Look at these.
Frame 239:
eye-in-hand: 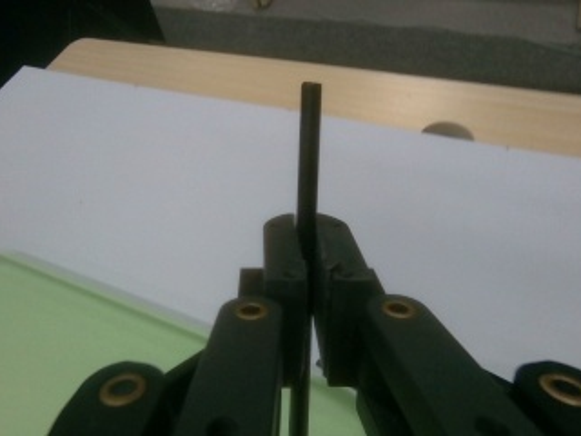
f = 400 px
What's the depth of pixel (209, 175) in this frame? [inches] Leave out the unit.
14.3
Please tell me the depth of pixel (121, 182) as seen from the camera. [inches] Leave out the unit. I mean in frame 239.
14.8
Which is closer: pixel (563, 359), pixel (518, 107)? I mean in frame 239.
pixel (563, 359)
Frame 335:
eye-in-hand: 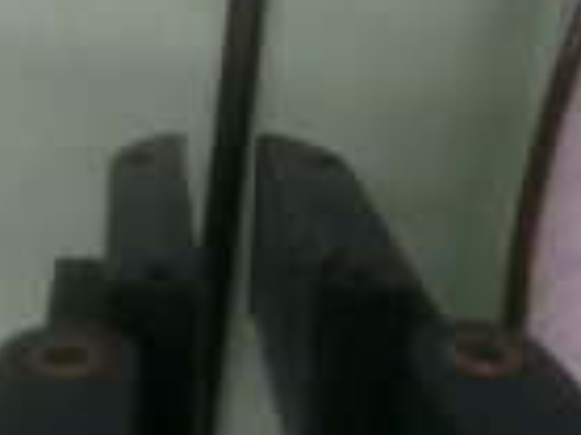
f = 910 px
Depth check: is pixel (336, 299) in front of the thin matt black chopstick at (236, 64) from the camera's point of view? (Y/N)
Y.
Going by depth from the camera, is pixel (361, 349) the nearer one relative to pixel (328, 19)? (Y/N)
Y.
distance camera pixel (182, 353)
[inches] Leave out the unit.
2.9
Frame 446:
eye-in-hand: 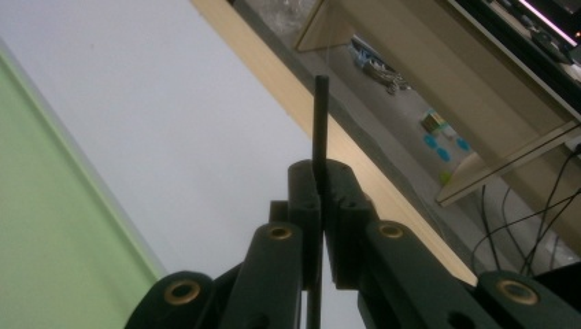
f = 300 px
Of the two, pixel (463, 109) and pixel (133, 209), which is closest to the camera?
pixel (133, 209)
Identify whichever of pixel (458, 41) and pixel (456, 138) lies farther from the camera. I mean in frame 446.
pixel (456, 138)
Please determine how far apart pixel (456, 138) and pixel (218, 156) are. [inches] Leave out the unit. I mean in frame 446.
67.7
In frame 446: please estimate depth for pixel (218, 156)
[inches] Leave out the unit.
11.8
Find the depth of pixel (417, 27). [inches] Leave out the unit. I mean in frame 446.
47.8
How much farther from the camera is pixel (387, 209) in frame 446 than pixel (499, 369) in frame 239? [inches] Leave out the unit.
5.4
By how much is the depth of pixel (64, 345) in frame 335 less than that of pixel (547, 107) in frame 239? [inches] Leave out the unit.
11.6
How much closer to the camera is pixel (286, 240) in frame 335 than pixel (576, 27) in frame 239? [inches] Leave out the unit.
42.7
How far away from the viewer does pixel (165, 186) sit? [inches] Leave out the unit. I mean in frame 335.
3.5
